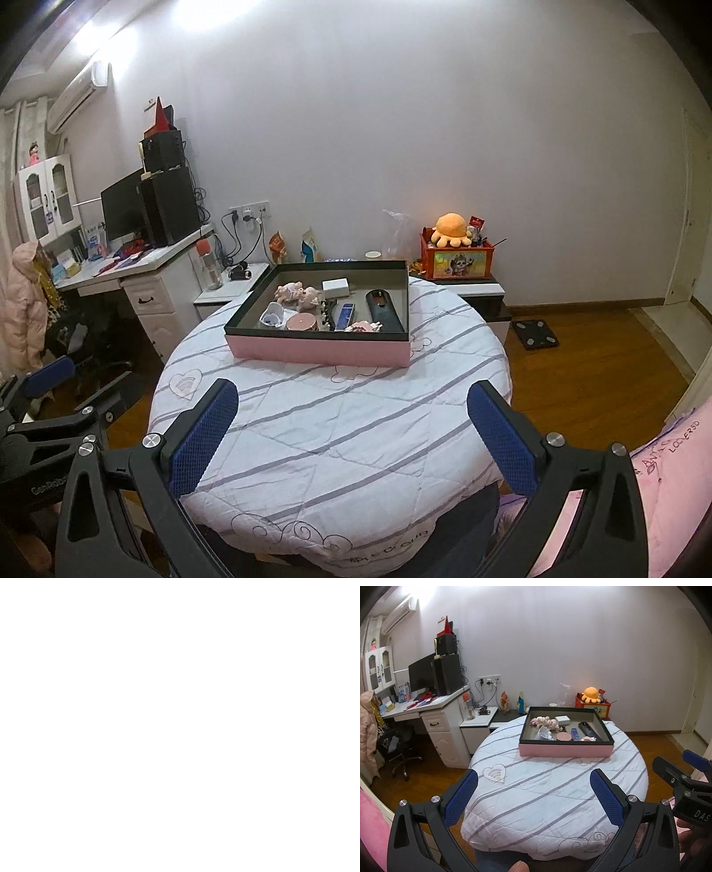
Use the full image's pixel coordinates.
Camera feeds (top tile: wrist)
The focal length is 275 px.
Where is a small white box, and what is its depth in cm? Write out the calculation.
Location: (335, 287)
Endpoints: (322, 291), (349, 287)
Size in the image = sqrt((349 - 322)^2 + (291 - 287)^2) = 27 px
Real size ≈ 5.3 cm
Depth = focal length * real size / size in the image = 275 * 5.3 / 27 = 54.0 cm
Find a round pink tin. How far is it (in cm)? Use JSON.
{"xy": [301, 321], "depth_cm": 39.6}
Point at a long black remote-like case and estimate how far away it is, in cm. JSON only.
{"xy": [385, 311], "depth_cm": 46.1}
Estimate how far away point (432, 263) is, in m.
1.188
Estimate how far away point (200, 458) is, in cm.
7.3
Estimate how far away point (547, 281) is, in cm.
140.3
